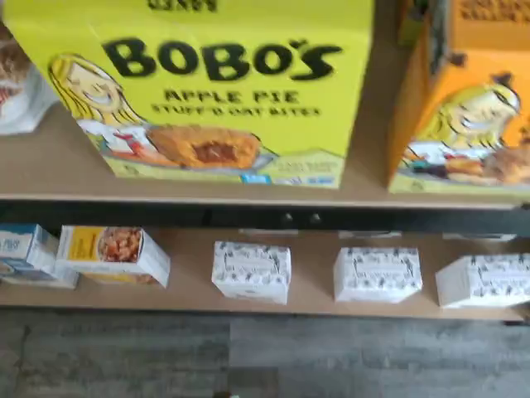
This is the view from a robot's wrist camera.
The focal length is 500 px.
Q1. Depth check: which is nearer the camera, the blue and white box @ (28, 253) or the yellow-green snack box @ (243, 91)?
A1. yellow-green snack box

